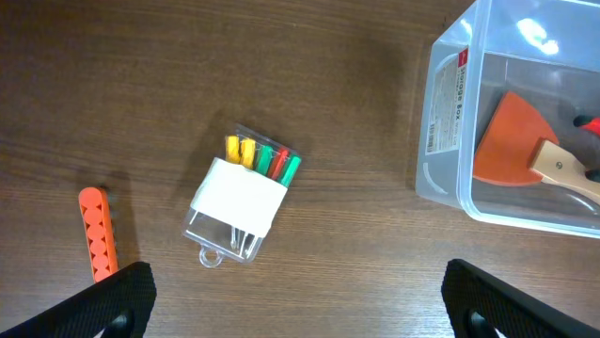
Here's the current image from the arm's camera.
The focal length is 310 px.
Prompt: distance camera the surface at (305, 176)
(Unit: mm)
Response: 300 mm from the camera.

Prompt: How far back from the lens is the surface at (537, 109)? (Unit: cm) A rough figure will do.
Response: Its depth is about 32 cm.

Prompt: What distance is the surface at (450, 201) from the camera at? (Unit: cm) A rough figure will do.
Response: Somewhere near 24 cm.

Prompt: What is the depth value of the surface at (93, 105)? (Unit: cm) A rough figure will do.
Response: Looks like 29 cm.

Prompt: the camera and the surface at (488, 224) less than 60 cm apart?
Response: Yes

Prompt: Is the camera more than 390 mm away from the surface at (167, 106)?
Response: No

